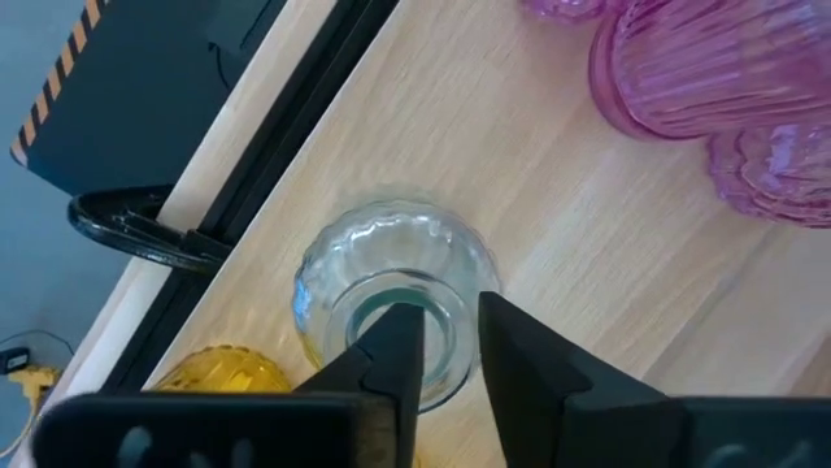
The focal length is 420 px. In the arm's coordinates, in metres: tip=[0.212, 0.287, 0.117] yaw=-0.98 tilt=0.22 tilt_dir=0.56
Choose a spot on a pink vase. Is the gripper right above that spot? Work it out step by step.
Pink vase: at (710, 65)
Spot straight below the gripper: (439, 256)
Offset right in the picture ≈ 0.075 m
Offset up in the picture ≈ 0.067 m
Picture right, in the arm's axes = (cos(yaw), sin(yaw)) = (cos(-0.98), sin(-0.98)) = (0.557, -0.830)
Picture up, in the arm's axes = (-sin(yaw), cos(yaw)) = (0.830, 0.557)
Move = offset right × picture right + offset up × picture up = 0.075 × (0.557, -0.830) + 0.067 × (0.830, 0.557) = (0.097, -0.025) m
Goal = tip + move = (0.212, 0.287) + (0.097, -0.025) = (0.309, 0.262) m
Length of the move = √(0.097² + (-0.025)²) = 0.100 m
Lined up (within 0.02 m)? 0.100 ≥ 0.02, so no
